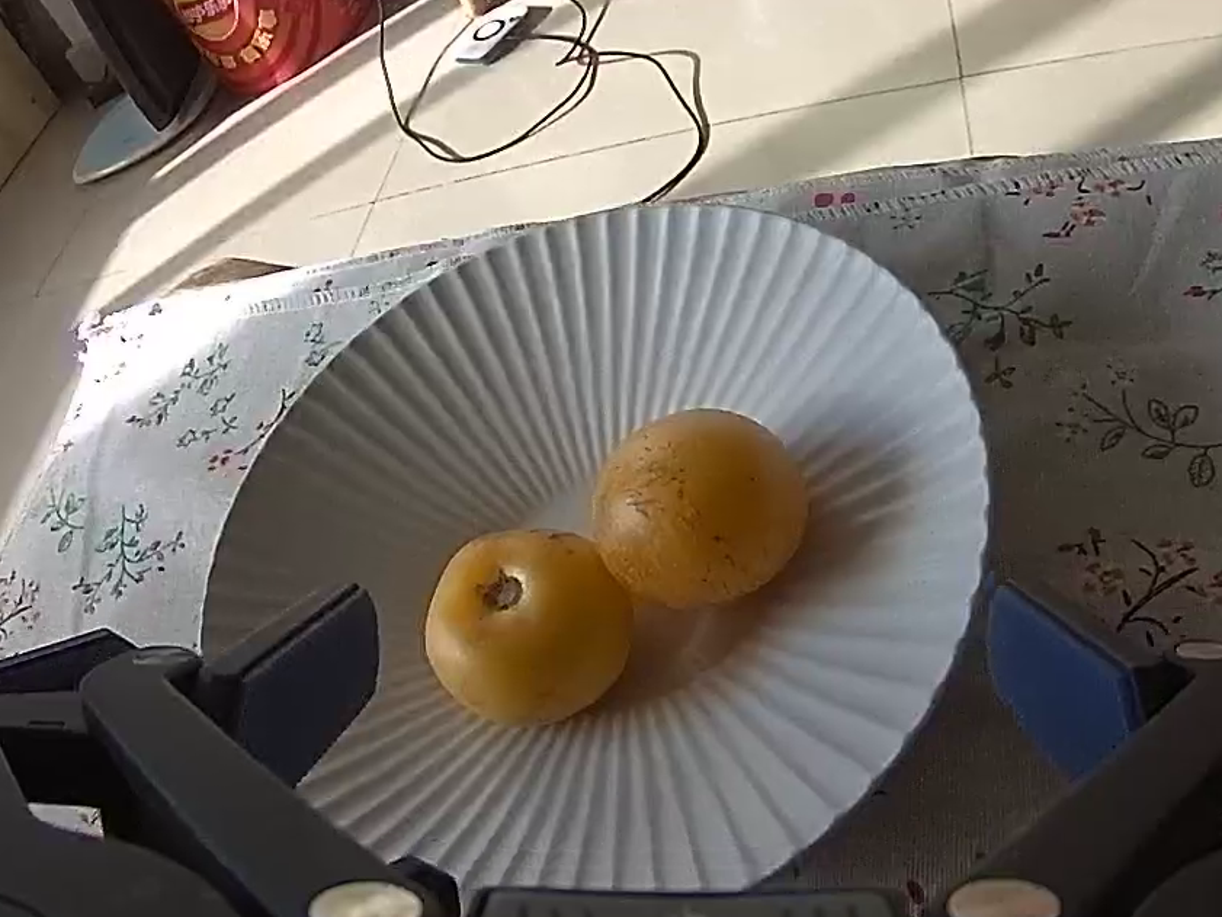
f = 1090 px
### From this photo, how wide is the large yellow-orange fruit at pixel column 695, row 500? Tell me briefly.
Just about 47 millimeters.

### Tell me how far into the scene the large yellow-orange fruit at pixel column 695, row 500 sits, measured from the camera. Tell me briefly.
229 millimeters or so.

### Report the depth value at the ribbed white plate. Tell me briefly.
I'd say 312 millimeters.

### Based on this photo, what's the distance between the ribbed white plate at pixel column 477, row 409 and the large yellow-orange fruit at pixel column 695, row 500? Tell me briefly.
About 105 millimeters, straight-line.

